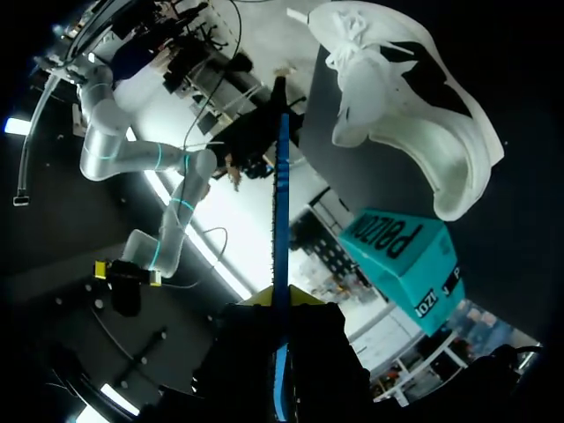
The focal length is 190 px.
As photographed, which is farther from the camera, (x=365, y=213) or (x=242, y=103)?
(x=242, y=103)

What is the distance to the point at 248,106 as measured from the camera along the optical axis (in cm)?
295.0

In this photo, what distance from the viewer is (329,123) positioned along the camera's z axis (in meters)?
0.44

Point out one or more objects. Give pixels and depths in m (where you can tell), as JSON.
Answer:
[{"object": "insole", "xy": [280, 203]}, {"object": "shoe", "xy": [397, 98], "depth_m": 0.103}]

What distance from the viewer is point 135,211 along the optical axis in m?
2.83

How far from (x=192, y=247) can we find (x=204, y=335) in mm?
1476

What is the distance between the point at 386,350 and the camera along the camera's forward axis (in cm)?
200.7

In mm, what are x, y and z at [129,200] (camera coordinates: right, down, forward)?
(-3086, -316, 2794)

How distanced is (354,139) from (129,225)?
3.80 m

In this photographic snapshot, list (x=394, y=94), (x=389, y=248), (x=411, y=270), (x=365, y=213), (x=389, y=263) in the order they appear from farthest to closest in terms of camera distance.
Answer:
(x=365, y=213) → (x=389, y=248) → (x=389, y=263) → (x=411, y=270) → (x=394, y=94)

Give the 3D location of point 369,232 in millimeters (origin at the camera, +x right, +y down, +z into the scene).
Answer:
(254, 47, 502)

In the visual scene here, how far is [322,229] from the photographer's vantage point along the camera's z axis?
9.257 ft

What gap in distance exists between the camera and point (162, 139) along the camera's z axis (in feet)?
10.14

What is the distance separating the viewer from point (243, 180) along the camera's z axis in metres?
3.18

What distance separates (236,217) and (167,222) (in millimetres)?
2770

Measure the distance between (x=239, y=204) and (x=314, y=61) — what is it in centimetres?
255.9

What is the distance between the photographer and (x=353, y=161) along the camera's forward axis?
486 mm

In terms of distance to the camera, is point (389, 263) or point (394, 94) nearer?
point (394, 94)
